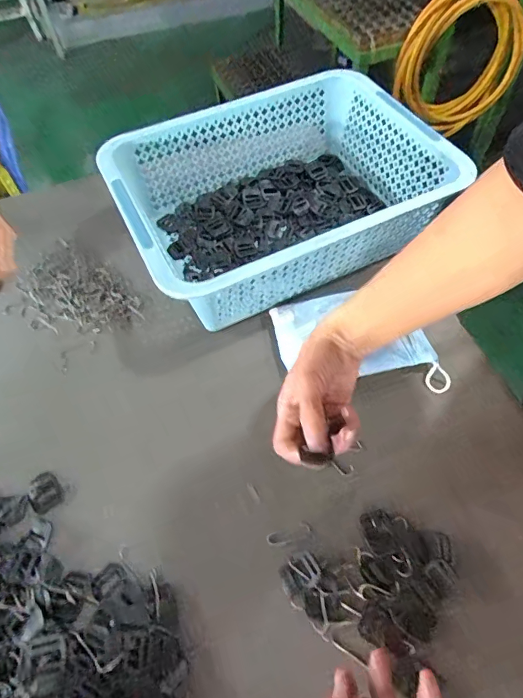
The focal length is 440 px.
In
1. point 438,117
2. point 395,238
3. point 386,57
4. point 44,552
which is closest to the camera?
point 44,552

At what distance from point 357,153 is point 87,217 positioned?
41.8 cm

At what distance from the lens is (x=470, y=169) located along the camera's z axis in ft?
1.62

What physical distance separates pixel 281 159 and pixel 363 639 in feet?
2.06

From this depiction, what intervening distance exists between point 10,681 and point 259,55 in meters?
2.02

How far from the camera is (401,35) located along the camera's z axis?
1.22 m

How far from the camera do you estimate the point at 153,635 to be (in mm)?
368

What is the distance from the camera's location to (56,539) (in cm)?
41.6

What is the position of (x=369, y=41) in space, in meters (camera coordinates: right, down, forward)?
(0.296, -0.843, 1.194)

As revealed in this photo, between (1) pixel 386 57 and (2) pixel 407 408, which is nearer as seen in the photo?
(2) pixel 407 408

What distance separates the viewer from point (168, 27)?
230.3 centimetres

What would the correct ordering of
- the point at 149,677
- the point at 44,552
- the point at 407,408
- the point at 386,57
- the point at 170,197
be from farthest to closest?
1. the point at 386,57
2. the point at 170,197
3. the point at 407,408
4. the point at 44,552
5. the point at 149,677

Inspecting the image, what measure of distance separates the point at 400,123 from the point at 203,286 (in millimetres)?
372

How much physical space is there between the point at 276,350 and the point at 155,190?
300mm

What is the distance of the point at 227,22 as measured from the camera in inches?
93.86

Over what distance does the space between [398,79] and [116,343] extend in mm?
1179

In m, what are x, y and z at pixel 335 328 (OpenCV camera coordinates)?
(0.064, -0.018, 0.377)

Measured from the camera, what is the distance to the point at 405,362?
484mm

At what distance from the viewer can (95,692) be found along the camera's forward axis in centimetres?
33.9

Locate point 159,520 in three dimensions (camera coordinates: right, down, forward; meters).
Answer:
(-0.100, 0.169, 0.429)

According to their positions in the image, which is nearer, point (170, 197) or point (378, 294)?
point (378, 294)

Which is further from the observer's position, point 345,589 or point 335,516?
point 335,516

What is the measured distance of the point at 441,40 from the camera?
4.028 ft
